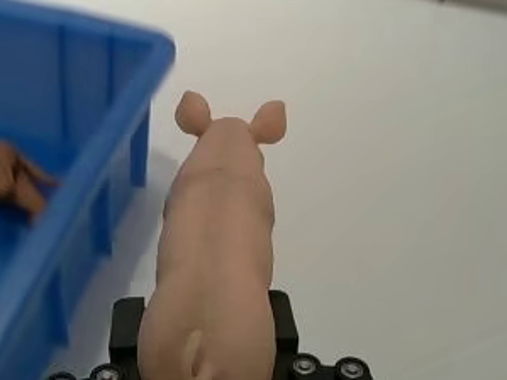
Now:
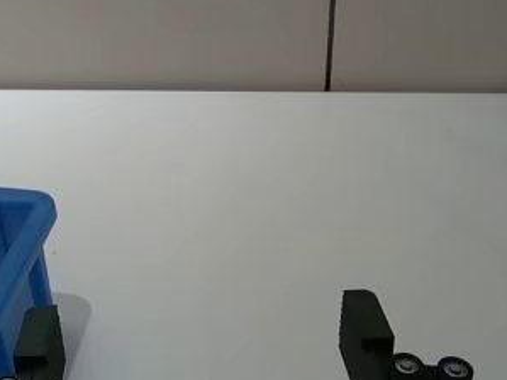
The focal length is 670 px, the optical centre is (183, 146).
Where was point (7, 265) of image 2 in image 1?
[123, 99]
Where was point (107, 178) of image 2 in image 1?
[203, 45]
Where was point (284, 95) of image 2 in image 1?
out of view
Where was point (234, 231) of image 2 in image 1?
[333, 122]
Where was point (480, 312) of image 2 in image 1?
out of view
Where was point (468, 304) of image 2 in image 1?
out of view
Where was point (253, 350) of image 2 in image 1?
[344, 242]
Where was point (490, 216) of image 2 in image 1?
out of view
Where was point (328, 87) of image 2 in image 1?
out of view
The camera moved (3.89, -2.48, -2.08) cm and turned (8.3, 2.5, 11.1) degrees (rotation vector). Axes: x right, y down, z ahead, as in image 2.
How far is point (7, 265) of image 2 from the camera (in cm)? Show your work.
Same point in image 1: (123, 99)
Lens distortion: small
Without the rotation = (123, 99) rotated by (-8.3, -2.5, -11.1) degrees = (95, 211)
Shift in x = 95 - 7 = 88 px
Pixels from centre = 95 - 183 = -88 px
Depth = (focal length × move right - pixels from centre × move ahead) / shift = (670 × 3.89 - (-88) × (-2.08)) / 88 = (2606.3 - 183.04) / 88 = 2423.26 / 88 = 27.5 cm
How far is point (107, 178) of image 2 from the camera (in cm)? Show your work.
Same point in image 1: (203, 45)
Lens distortion: small
Without the rotation = (203, 45) rotated by (-8.3, -2.5, -11.1) degrees = (164, 143)
Shift in x = 164 - 107 = 57 px
Pixels from centre = 164 - 183 = -19 px
Depth = (focal length × move right - pixels from centre × move ahead) / shift = (670 × 3.89 - (-19) × (-2.08)) / 57 = (2606.3 - 39.52) / 57 = 2566.78 / 57 = 45.0 cm
